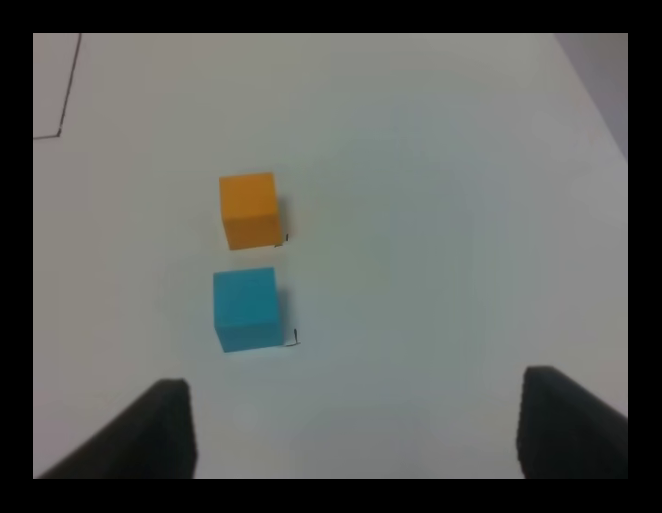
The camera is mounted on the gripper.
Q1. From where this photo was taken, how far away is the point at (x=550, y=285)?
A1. Roughly 42 cm.

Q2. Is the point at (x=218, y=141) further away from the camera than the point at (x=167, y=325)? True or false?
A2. True.

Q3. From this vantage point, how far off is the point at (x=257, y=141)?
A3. Roughly 50 cm.

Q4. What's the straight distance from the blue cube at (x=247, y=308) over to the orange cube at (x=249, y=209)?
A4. Roughly 8 cm.

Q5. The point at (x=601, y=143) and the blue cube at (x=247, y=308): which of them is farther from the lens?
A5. The point at (x=601, y=143).

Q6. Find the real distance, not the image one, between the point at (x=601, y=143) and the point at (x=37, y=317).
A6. Roughly 47 cm.

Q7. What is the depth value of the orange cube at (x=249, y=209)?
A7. Roughly 40 cm.

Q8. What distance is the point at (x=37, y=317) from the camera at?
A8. Roughly 40 cm.

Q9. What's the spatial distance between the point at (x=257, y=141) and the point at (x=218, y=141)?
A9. Roughly 3 cm.

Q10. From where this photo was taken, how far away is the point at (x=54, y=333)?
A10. Roughly 39 cm.

